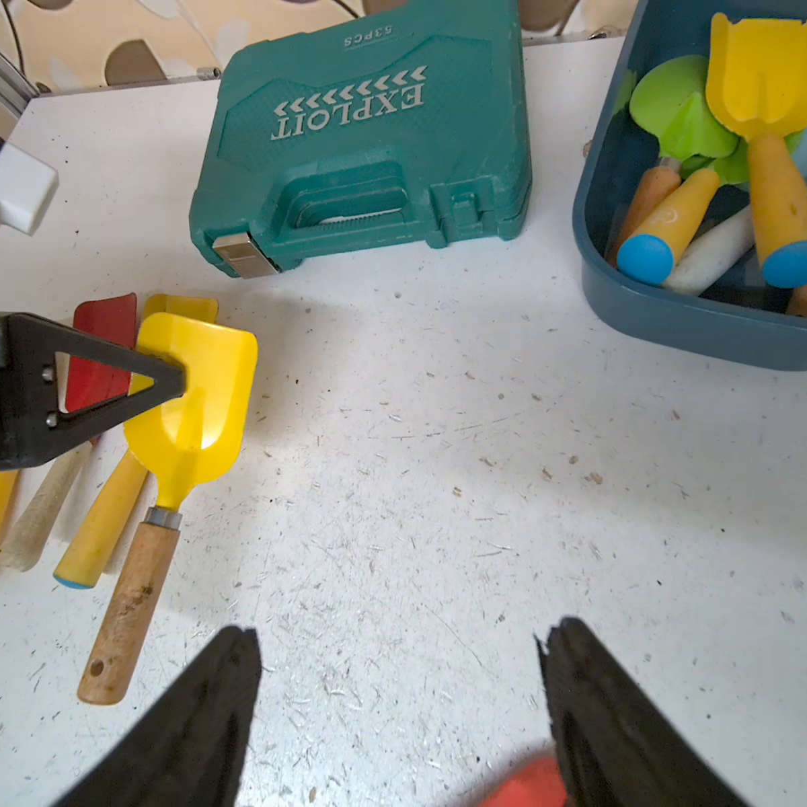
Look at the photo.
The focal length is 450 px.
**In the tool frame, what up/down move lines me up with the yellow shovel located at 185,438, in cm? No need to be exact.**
down 5 centimetres

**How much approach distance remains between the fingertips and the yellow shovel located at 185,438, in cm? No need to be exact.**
16 centimetres

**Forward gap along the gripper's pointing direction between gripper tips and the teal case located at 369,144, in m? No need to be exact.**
0.28 metres

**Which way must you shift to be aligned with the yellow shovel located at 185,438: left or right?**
left

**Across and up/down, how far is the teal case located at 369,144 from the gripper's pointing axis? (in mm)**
left 17 millimetres and up 93 millimetres

